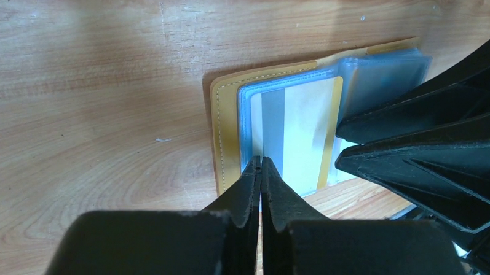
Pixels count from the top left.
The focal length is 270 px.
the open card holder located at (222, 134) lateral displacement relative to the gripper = Left: 2.0 centimeters
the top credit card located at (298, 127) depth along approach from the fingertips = 1.7 centimeters
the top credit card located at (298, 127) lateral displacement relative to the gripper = Right: 2.2 centimeters
